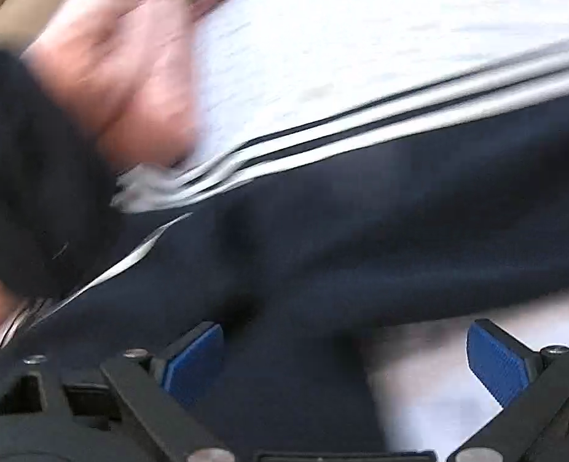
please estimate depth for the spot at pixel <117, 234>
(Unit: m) Around 0.423 metres
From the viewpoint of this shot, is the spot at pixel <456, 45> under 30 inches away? Yes
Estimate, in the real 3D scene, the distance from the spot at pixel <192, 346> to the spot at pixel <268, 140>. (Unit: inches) Around 11.6 inches
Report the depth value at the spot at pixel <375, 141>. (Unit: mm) Around 299 millimetres
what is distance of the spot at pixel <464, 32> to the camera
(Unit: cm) Around 33.7 centimetres
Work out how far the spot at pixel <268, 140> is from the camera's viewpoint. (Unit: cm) Around 38.6 centimetres
